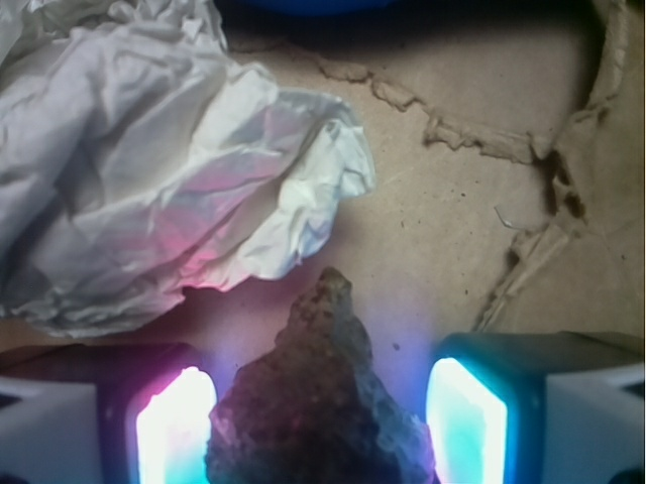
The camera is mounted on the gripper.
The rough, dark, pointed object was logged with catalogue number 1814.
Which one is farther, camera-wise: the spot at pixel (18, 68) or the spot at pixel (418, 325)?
the spot at pixel (418, 325)

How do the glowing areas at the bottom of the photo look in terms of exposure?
They are overexposed, washing out to white with pink and cyan tints.

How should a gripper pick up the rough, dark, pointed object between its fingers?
Close firmly around its wider lower part, since its surface is uneven and it narrows toward the tip.

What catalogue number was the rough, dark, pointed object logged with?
Number 1814

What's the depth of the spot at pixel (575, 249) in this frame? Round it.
6 cm

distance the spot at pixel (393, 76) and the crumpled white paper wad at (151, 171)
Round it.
6 cm

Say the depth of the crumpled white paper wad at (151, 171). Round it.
4 cm

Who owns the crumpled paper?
The photo can't tell us that.

